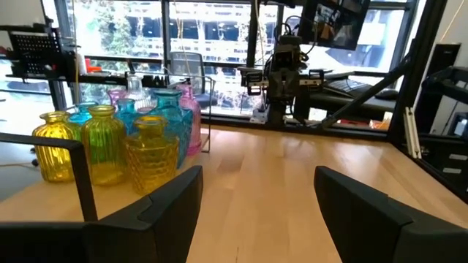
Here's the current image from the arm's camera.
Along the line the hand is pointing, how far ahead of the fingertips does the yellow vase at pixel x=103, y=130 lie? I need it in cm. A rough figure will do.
About 21cm
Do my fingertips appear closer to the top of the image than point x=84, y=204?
Yep
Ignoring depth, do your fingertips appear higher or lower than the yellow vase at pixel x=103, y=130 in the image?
Lower
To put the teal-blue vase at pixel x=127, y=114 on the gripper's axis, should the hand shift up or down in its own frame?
Down
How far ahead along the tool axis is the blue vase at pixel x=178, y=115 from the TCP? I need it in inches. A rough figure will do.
About 10in
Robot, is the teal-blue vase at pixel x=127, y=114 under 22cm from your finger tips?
Nope
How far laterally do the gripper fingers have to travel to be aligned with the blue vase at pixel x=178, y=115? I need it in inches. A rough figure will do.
Left: 4in
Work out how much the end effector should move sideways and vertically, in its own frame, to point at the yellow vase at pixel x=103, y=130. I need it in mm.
Left: 191mm and down: 49mm
